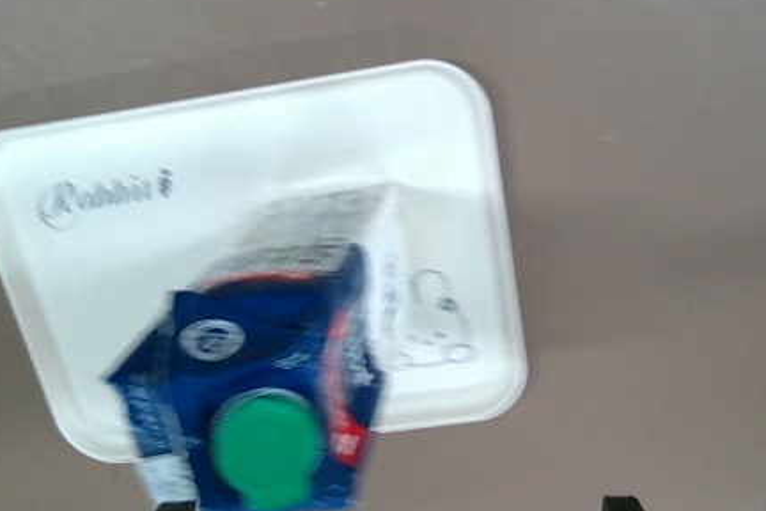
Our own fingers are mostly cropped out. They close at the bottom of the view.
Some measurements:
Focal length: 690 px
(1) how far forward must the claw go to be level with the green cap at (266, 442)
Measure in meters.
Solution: 0.048 m along the approach axis.
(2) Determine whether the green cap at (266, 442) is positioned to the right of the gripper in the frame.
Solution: nope
